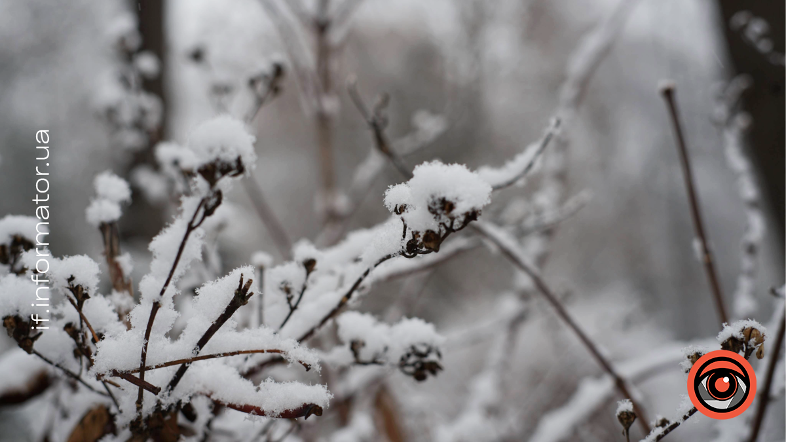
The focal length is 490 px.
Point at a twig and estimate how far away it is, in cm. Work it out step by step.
Location: (693, 203)
Edges: (667, 86), (724, 321)
Apparent size = √((724 - 667)² + (321 - 86)²) = 242 px
Actual size ≈ 13.0 cm
Distance from the camera = focal length × actual size / apparent size = 490 × 13.0 / 242 = 26.3 cm
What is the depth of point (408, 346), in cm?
20.8
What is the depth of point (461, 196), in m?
0.146
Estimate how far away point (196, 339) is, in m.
0.169
